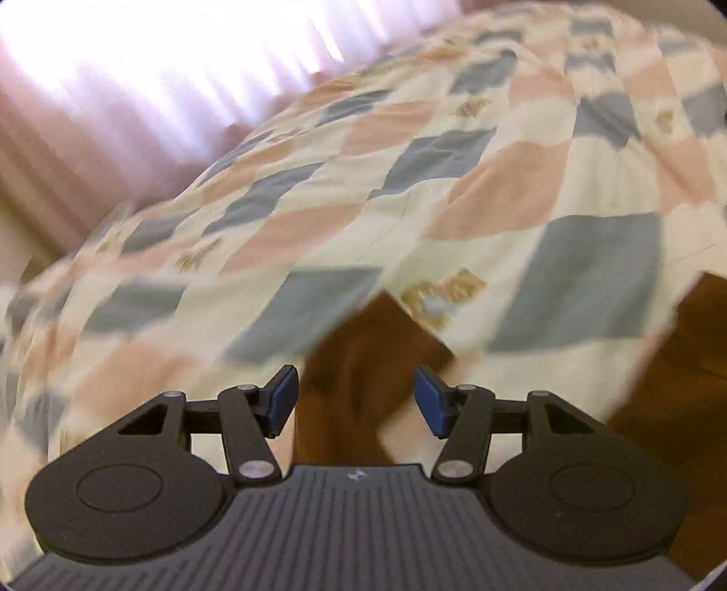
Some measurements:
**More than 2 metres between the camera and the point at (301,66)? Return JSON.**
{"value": false}

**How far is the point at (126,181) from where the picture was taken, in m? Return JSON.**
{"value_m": 1.062}

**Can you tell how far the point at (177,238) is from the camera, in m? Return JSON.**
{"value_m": 0.525}

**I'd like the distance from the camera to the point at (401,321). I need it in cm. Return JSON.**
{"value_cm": 27.8}

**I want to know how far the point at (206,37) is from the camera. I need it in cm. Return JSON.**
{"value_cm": 87.1}

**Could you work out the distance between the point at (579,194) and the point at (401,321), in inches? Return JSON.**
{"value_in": 8.0}

